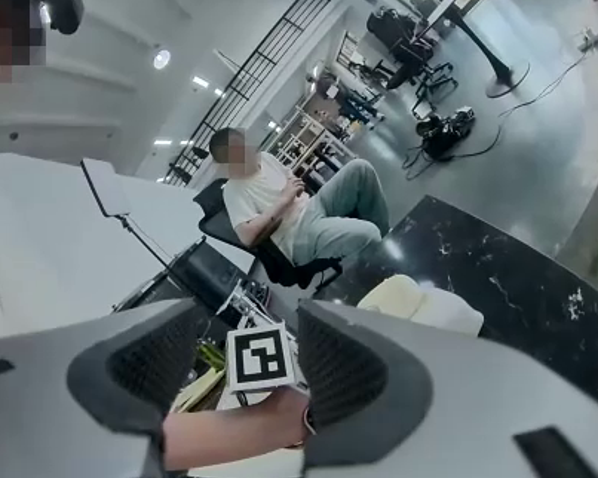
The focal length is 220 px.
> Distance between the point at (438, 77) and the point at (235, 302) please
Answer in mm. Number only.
3356
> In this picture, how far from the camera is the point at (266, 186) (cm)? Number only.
112.2
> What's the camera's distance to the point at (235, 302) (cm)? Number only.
57.8
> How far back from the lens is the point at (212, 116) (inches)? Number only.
233.7
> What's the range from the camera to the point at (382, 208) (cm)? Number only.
116.1
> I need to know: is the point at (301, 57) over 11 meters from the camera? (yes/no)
No
